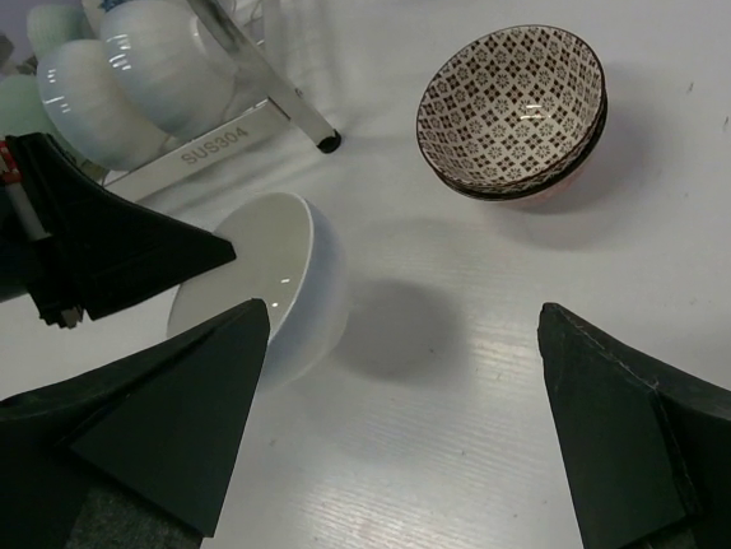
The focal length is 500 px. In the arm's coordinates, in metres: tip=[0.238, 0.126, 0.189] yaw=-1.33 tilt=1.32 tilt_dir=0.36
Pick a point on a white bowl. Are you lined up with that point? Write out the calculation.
White bowl: pixel (85, 103)
Where the gripper would land if lowered vertically: (540, 396)
Gap right in the image: about -0.322 m
Gap up in the image: about 0.231 m
Image right, in the arm's axes = (cos(yaw), sin(yaw)) = (cos(-1.33), sin(-1.33)) = (0.238, -0.971)
Image up, in the arm's axes = (-sin(yaw), cos(yaw)) = (0.971, 0.238)
Move = gap right * image right + gap up * image up = -0.322 * (0.238, -0.971) + 0.231 * (0.971, 0.238) = (0.148, 0.368) m
New position = tip + move = (0.238, 0.126) + (0.148, 0.368) = (0.386, 0.494) m
Length of the move = sqrt(0.148^2 + 0.368^2) = 0.397 m
Lined up (within 0.02 m)? 0.397 >= 0.02, so no
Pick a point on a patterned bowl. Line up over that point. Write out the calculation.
Patterned bowl: pixel (511, 107)
Where the gripper would land if lowered vertically: (540, 396)
Gap right in the image: about 0.005 m (measured parallel to the ground, though from here the point appears left of the landing spot)
Gap up in the image: about 0.195 m
Image right, in the arm's axes = (cos(yaw), sin(yaw)) = (cos(-1.33), sin(-1.33)) = (0.238, -0.971)
Image up, in the arm's axes = (-sin(yaw), cos(yaw)) = (0.971, 0.238)
Move = gap right * image right + gap up * image up = 0.005 * (0.238, -0.971) + 0.195 * (0.971, 0.238) = (0.191, 0.042) m
New position = tip + move = (0.238, 0.126) + (0.191, 0.042) = (0.429, 0.168) m
Length of the move = sqrt(0.191^2 + 0.042^2) = 0.196 m
Lined up before moving (within 0.02 m)? 0.196 >= 0.02, so no
